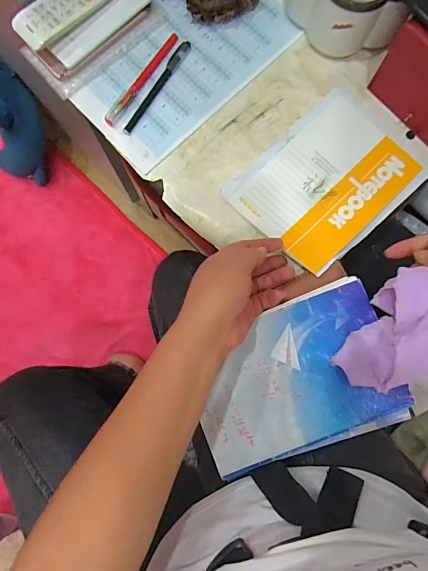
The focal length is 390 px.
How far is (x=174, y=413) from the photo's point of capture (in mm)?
293

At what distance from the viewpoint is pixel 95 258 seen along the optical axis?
3.476ft

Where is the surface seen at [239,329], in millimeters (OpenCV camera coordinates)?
(22, 39, 347)

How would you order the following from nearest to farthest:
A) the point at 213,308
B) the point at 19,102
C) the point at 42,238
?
the point at 213,308 → the point at 19,102 → the point at 42,238

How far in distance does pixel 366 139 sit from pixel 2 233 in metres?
0.98

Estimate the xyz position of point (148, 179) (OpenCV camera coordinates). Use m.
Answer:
(-0.081, -0.130, 0.476)

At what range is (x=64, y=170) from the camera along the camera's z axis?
109.3cm

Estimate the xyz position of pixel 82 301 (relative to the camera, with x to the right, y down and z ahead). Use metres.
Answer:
(-0.356, 0.044, 1.055)

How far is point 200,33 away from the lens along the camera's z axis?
49.9 centimetres

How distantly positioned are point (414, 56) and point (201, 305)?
349 millimetres

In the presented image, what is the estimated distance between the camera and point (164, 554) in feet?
1.16

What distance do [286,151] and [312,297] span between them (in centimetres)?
18.7

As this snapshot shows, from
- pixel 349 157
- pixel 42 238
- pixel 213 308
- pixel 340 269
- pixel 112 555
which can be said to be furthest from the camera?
pixel 42 238

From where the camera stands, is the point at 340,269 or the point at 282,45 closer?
the point at 340,269

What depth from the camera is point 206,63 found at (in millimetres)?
492

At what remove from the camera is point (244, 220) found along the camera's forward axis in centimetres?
46.1

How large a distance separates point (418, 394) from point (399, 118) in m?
0.34

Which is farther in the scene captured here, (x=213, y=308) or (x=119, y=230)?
(x=119, y=230)

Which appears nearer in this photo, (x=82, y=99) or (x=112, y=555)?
(x=112, y=555)

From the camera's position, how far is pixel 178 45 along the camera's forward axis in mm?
489

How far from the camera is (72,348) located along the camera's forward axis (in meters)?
1.04

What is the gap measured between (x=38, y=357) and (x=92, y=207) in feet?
1.39

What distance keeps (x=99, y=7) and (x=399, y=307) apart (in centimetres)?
48.5
